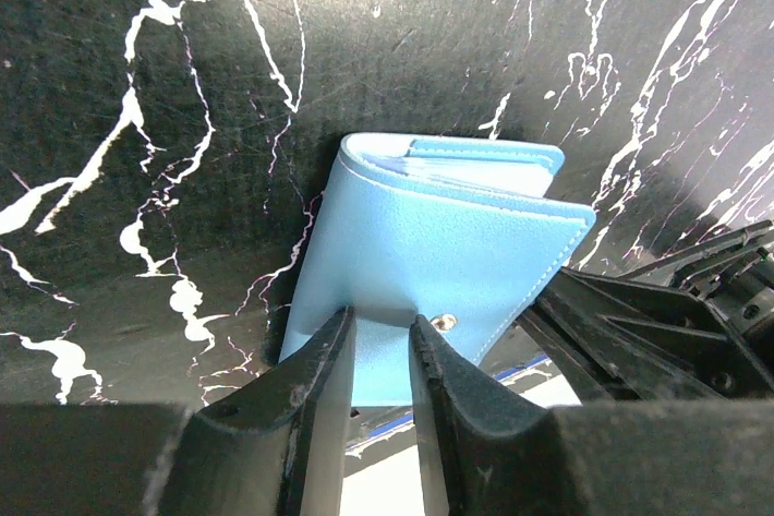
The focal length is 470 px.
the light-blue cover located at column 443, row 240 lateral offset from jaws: Right: 1.7 cm
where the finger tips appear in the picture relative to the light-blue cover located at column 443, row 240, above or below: Below
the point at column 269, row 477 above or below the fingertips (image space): Below
